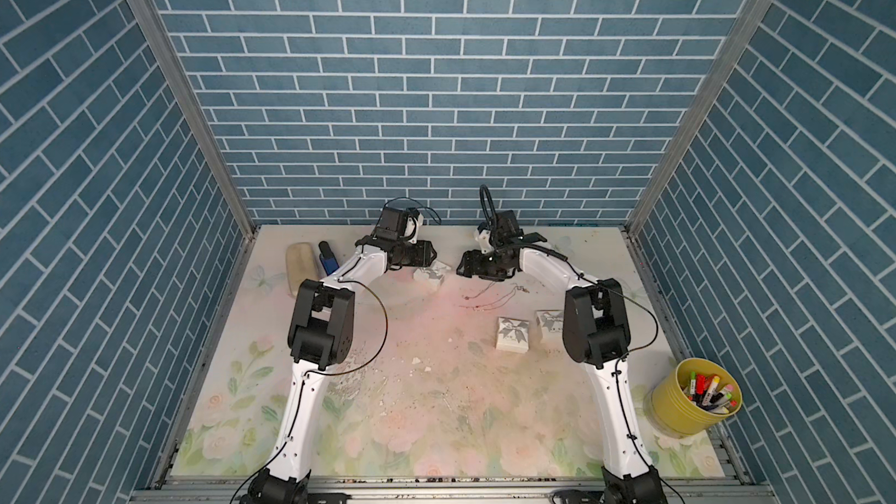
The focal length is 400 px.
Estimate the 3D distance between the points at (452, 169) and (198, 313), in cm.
75.2
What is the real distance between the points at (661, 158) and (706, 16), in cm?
35.2
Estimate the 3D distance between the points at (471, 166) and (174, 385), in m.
0.898
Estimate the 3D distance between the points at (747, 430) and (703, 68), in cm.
79.4
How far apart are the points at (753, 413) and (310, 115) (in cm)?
117.3
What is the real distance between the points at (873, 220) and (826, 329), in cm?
18.9
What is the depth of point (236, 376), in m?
0.929
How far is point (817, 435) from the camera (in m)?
0.691
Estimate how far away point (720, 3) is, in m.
0.808
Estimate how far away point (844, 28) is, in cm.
64.6
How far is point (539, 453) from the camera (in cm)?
82.8
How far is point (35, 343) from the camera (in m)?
0.581
